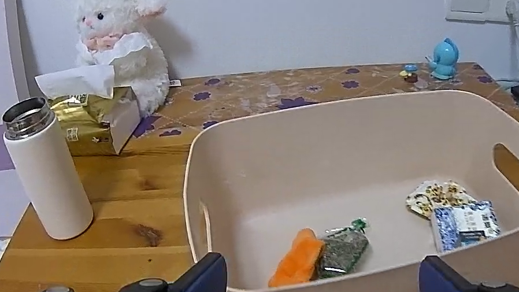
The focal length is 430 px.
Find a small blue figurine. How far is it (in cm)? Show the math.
Location: (444, 62)
Opposite edges: (438, 79), (447, 37)
Apparent size = √((447 − 438)² + (79 − 37)²) = 43 px
Real size ≈ 7.5 cm
Depth = focal length × real size / apparent size = 430 × 7.5 / 43 = 75.0 cm
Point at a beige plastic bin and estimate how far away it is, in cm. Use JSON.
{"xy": [267, 176], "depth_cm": 42.6}
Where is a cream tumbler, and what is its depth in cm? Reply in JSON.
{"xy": [33, 137], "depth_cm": 34.7}
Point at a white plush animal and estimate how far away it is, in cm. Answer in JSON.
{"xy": [113, 9], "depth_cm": 56.6}
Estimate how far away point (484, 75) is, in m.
0.754
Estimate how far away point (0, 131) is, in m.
0.635
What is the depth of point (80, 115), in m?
0.543
